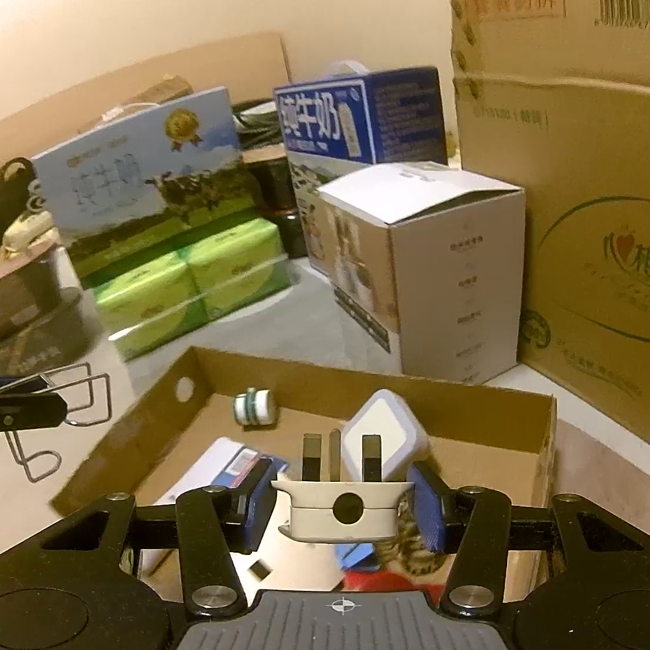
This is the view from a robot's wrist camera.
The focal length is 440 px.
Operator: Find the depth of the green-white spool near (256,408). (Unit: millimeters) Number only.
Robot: 386
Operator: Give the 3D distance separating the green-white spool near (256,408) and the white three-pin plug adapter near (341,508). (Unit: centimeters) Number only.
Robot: 27.3
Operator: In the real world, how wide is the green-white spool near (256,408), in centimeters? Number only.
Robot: 4.0
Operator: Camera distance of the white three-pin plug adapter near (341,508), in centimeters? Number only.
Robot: 12.4
